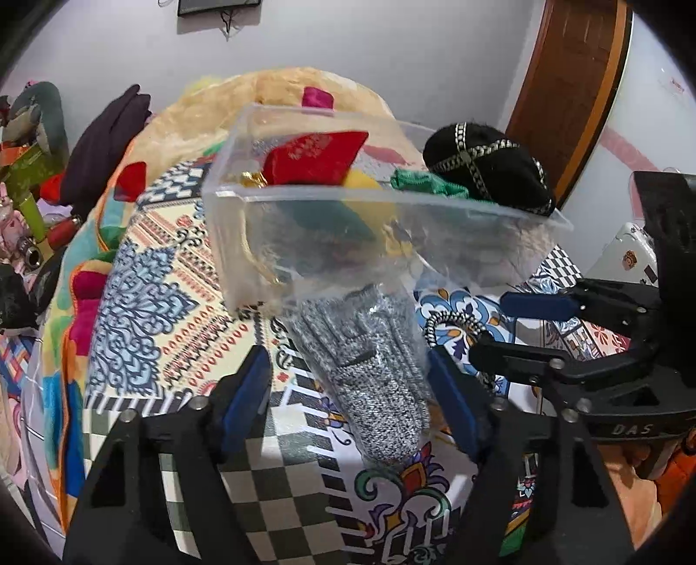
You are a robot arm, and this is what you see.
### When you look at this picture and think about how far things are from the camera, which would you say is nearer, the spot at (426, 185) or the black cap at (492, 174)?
The black cap

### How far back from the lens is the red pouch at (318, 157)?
Around 13.6 cm

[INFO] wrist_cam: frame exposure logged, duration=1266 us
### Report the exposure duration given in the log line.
1266 us

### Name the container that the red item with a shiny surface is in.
The clear plastic bin

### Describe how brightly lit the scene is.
Fairly well lit, indoors

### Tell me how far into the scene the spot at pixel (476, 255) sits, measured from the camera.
Around 15.8 cm

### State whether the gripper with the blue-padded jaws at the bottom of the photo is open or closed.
Open

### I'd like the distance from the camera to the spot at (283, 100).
Around 50.6 cm

